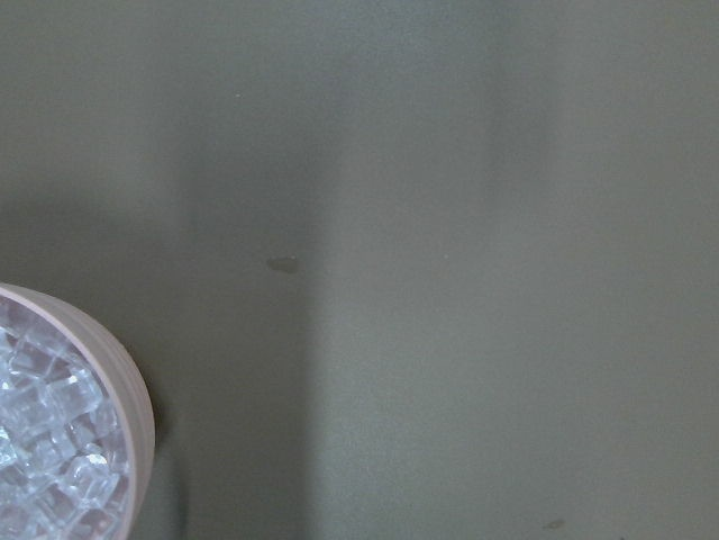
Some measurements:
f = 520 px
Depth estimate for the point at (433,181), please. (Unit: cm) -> approx. 34.4 cm
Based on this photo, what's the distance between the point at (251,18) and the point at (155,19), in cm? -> approx. 6.4 cm
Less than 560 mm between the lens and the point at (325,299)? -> yes
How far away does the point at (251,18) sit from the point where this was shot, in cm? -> approx. 34.3 cm
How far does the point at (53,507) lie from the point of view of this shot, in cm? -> approx. 30.6 cm
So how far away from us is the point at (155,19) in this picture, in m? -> approx. 0.345 m
